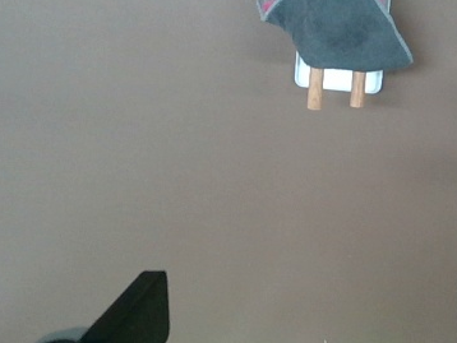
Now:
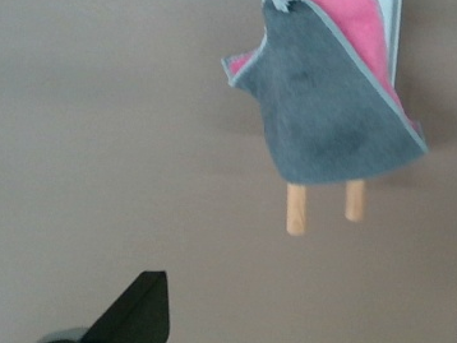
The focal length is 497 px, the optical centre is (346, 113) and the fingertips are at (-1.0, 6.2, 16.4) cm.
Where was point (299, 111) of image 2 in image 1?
[321, 11]
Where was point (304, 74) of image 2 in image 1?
out of view
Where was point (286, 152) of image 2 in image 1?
[310, 42]
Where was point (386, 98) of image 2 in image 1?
[382, 10]
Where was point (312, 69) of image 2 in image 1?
out of view
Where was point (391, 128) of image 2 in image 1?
[385, 31]
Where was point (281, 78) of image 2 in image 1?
out of view
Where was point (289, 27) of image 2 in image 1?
out of view
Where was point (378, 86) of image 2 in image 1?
[377, 0]
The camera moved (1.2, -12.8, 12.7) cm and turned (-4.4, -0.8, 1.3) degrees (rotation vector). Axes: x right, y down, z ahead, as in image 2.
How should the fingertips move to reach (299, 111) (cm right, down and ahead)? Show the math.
Match in image 1: (321, 11)
Lens distortion: small
Without the rotation = (321, 11) rotated by (4.4, 0.8, -1.3) degrees = (325, -29)
Shift in y = -29 − 111 = -140 px
Pixels from centre = -29 − 113 = -142 px
Depth = (focal length × move down − pixels from centre × move ahead) ÷ shift = (497 × (-12.8) − (-142) × 12.7) ÷ (-140) = (-6361.6 − (-1803.4)) ÷ (-140) = -4558.2 ÷ (-140) = 32.6 cm
Right of the camera = (x − centre x) × depth ÷ focal length = (299 − 346) × 32.6 ÷ 497 = -3.1 cm
Down from the camera = (y − centre y) × depth ÷ focal length = (111 − 113) × 32.6 ÷ 497 = -0.1 cm
Offset = (right, down, depth) − fingertips = (-3.1, -0.1, 32.6) − (-1.0, 6.2, 16.4) = (-2.1, -6.3, 16.2) cm
Between the fingers? no
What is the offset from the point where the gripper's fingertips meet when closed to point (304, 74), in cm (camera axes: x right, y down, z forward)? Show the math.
Match in image 1: out of view, so can't triangulate
Depth by eye ≈ 31.7 cm
Right of the camera = (x − centre x) × depth ÷ focal length = (304 − 346) × 31.7 ÷ 497 = -2.7 cm
Down from the camera = (y − centre y) × depth ÷ focal length = (74 − 113) × 31.7 ÷ 497 = -2.5 cm
Offset = (right, down, depth) − fingertips = (-2.7, -2.5, 31.7) − (-1.0, 6.2, 16.4) = (-1.7, -8.7, 15.3) cm
Between the fingers? no
